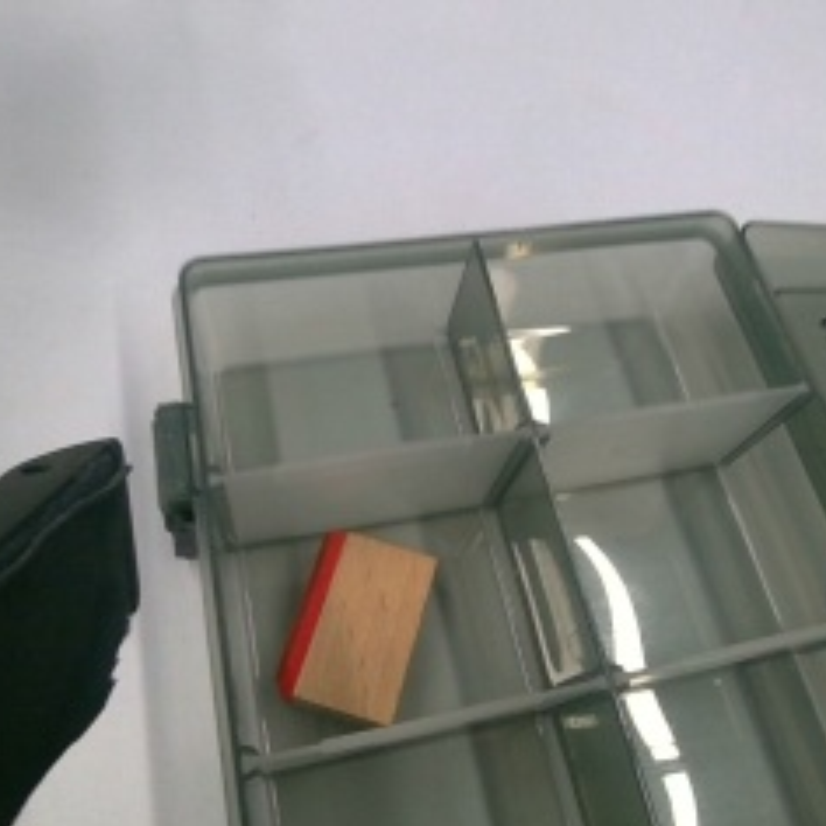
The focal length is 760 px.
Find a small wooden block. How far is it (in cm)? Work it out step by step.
Position in the image: (365, 628)
Opposite edges: (332, 711), (383, 540)
Size in pixels = √((383 − 332)² + (711 − 540)²) = 178 px
True size ≈ 3.5 cm
Distance from the camera = focal length × true size / size in pixels = 760 × 3.5 / 178 = 14.9 cm
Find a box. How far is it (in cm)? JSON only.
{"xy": [201, 351], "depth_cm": 15.1}
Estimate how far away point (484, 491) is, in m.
0.175
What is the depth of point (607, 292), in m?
0.199
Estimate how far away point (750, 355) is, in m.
0.183
